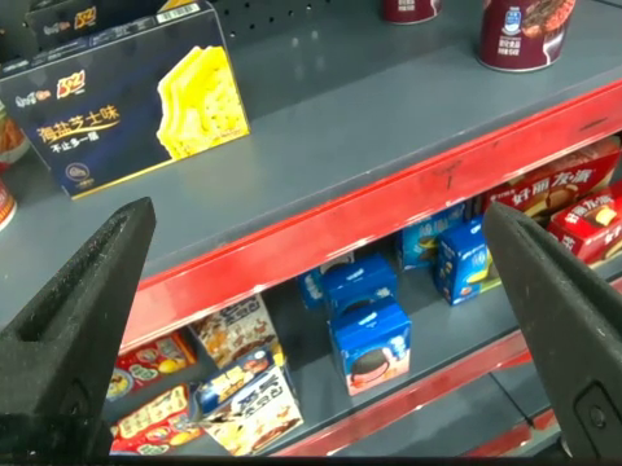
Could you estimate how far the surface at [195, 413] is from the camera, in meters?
about 0.458m
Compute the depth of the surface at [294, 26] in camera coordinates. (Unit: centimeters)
about 51.2cm
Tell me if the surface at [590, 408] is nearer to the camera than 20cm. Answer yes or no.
yes
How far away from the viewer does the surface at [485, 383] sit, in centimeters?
about 100.8cm
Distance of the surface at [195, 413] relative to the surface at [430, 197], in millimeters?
about 340mm
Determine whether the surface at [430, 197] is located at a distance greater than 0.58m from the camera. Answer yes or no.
no
